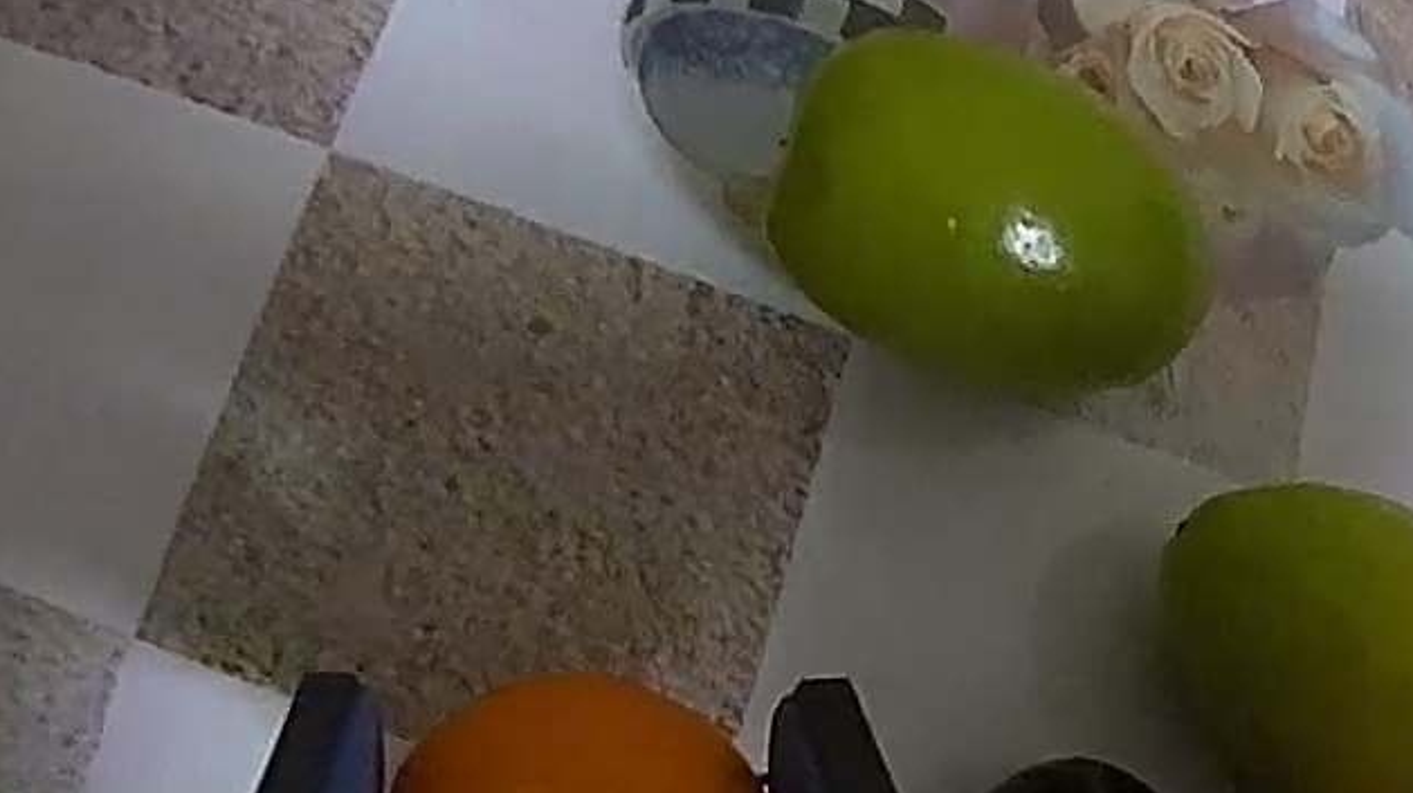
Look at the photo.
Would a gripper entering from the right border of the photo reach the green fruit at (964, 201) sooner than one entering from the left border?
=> Yes.
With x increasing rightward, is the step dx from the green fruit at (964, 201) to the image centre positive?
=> No.
